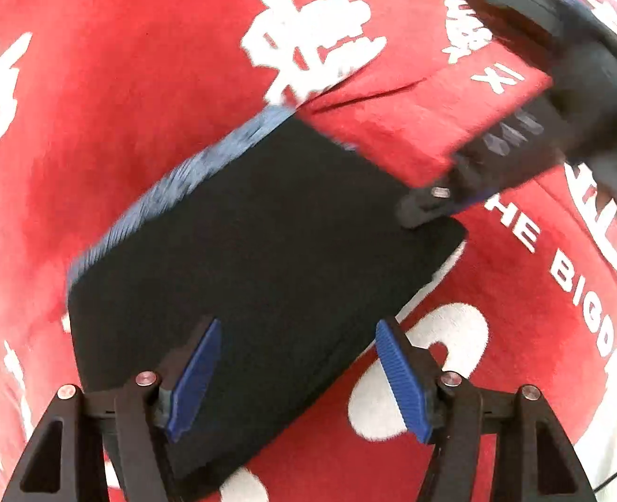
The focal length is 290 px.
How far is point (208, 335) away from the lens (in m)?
0.106

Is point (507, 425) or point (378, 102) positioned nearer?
point (507, 425)

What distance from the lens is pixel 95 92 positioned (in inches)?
7.12

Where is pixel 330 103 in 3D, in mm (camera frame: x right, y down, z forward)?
(30, -191, 339)

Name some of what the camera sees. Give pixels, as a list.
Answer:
- red blanket [108,65]
- black pants [259,253]

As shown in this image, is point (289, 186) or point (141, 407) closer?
point (141, 407)

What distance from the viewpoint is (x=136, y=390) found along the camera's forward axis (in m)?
0.070

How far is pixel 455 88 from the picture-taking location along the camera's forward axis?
1.128 feet

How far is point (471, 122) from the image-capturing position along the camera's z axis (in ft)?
1.025

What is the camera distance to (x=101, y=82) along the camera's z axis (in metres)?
0.180

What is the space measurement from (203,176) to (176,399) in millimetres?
250

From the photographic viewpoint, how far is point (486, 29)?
13.25 inches

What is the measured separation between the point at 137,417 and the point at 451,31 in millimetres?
554

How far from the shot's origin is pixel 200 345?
98mm

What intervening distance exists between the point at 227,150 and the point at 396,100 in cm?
23.6

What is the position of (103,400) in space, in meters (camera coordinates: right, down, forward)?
(-0.066, 0.050, 0.067)
